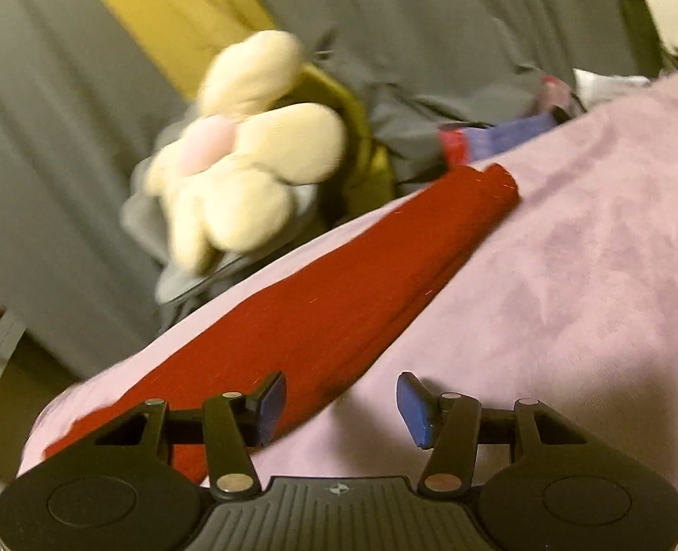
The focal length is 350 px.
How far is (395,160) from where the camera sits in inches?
34.92

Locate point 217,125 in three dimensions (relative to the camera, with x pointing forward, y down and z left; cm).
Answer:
(63.7, -30.6, 24.4)

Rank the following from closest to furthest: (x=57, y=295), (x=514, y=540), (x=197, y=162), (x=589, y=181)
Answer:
(x=514, y=540) → (x=589, y=181) → (x=197, y=162) → (x=57, y=295)

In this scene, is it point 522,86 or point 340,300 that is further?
point 522,86

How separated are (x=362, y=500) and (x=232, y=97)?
70.5 cm

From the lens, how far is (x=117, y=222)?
0.947 meters

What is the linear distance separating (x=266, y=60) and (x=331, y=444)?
64.3 cm

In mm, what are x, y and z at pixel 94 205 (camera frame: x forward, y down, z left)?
(903, -234, 773)

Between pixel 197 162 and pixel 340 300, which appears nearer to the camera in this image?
pixel 340 300

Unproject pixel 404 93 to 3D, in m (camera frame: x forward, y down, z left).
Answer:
(0.810, -0.469, -0.166)

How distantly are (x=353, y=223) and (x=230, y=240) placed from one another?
12.33 inches

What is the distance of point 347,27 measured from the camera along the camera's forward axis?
2.345 feet

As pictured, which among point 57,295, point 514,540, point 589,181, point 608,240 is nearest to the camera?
point 514,540

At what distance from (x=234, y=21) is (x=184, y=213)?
1.706 ft

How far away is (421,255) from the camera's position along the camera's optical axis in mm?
214

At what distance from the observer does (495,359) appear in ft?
0.505

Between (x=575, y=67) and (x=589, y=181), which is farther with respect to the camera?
(x=575, y=67)

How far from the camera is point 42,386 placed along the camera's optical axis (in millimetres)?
1399

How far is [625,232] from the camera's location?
0.497ft

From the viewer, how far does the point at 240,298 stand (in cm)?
33.5

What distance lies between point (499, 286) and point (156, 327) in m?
1.317

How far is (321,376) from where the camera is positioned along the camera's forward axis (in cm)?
18.9

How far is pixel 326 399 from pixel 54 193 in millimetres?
1200
